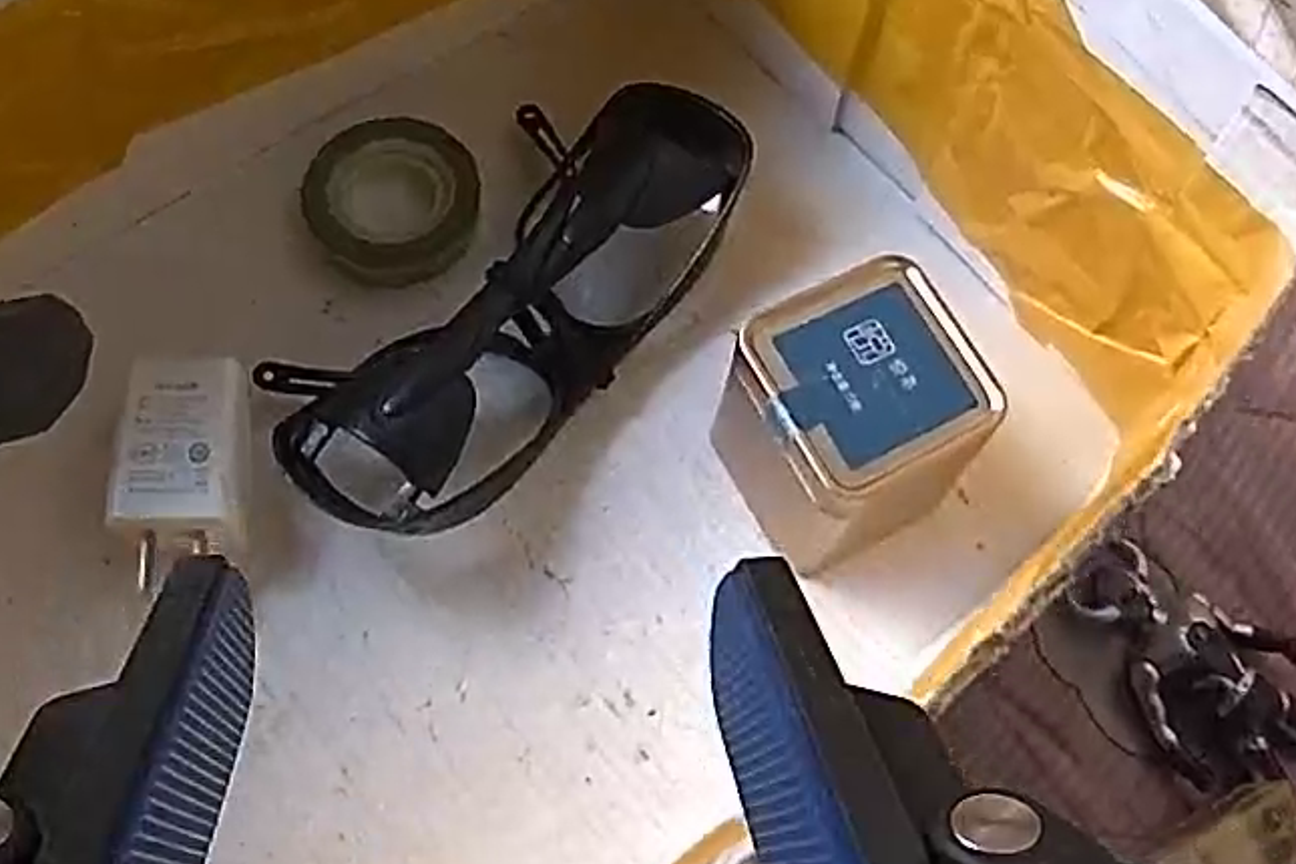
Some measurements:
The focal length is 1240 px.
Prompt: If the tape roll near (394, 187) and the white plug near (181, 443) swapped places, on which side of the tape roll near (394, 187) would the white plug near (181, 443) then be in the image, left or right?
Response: Right

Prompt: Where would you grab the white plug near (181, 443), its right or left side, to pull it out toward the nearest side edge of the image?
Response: Left

